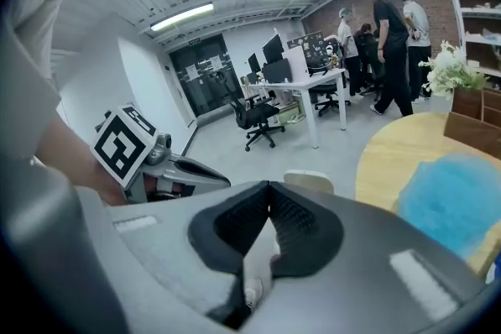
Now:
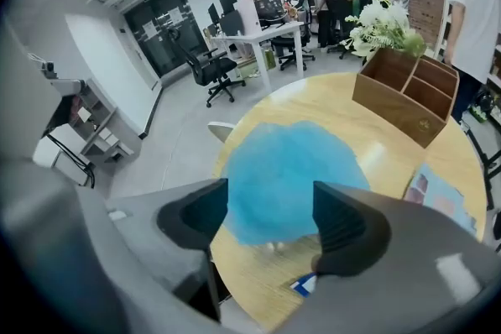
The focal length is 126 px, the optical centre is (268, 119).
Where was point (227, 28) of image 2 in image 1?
[271, 75]
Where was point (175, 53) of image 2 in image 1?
[214, 96]
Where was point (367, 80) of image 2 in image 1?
[459, 116]
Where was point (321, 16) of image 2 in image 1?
[350, 62]
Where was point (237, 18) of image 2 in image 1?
[285, 66]
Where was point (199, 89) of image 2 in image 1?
[234, 132]
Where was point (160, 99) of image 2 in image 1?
[194, 137]
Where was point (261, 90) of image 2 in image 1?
[303, 135]
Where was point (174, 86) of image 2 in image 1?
[208, 126]
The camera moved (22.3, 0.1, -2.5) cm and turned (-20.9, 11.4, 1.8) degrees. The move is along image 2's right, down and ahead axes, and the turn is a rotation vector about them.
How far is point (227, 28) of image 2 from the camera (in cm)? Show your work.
Match in image 1: (271, 75)
Lens distortion: too large to triangulate
Depth ≈ 131.4 cm
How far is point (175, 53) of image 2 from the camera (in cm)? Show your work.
Match in image 1: (214, 96)
Lens distortion: too large to triangulate
Depth ≈ 316.6 cm
